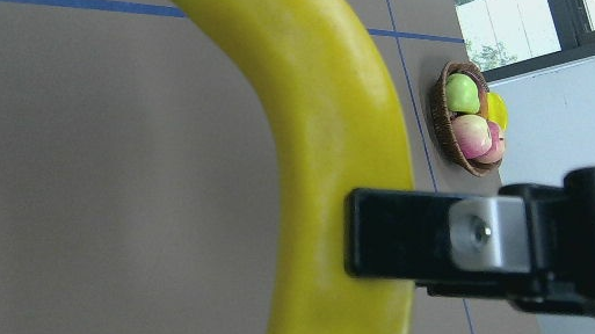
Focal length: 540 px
Query: Tell me the width of the red apple seen at (472, 136) in the real world.
Result: 6.1 centimetres.
Query: Could you work out the distance between the banana seen at (289, 31) and the red apple seen at (472, 136)?
Result: 89.6 centimetres.
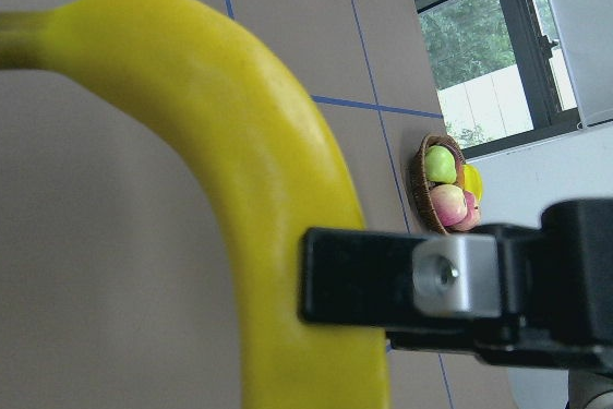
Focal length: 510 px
Query: Could you work out the distance between the wicker basket seen at (420, 184) and the red apple seen at (449, 204)?
Result: 6.6 centimetres.
